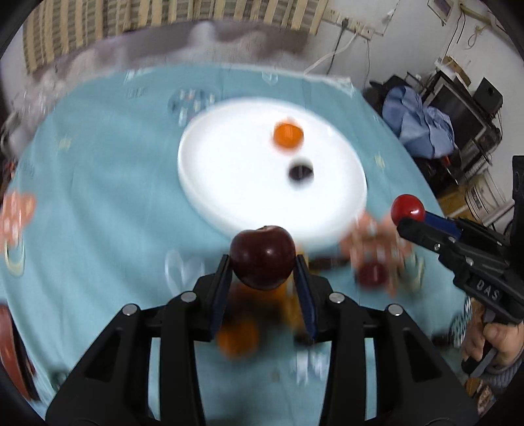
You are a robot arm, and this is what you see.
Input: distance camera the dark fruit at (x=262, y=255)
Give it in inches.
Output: The estimated depth of the dark fruit at (x=262, y=255) from the camera is 4.1 inches.
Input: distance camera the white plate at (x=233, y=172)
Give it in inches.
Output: The estimated depth of the white plate at (x=233, y=172) from the camera is 10.0 inches.
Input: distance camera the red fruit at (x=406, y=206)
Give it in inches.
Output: The estimated depth of the red fruit at (x=406, y=206) from the camera is 5.3 inches.
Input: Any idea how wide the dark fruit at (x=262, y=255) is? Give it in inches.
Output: The dark fruit at (x=262, y=255) is approximately 1.5 inches in width.
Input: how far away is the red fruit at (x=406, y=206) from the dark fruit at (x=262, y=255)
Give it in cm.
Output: A string stretched from the dark fruit at (x=262, y=255) to the red fruit at (x=406, y=206) would measure 12.4 centimeters.
